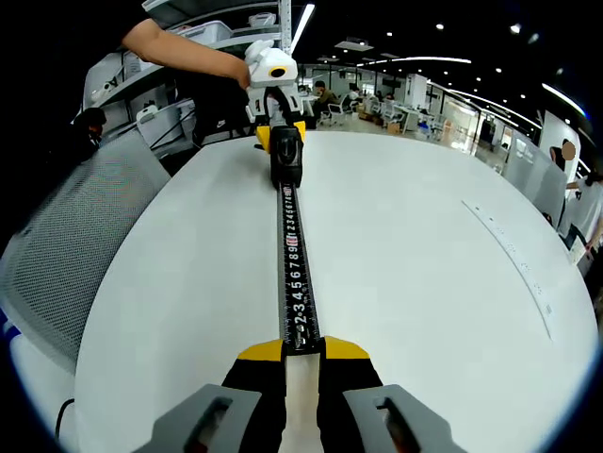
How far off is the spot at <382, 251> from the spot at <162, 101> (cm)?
309.6 cm.
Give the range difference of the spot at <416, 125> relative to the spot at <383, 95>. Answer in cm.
-65.5 cm.
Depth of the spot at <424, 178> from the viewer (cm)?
32.7 cm.
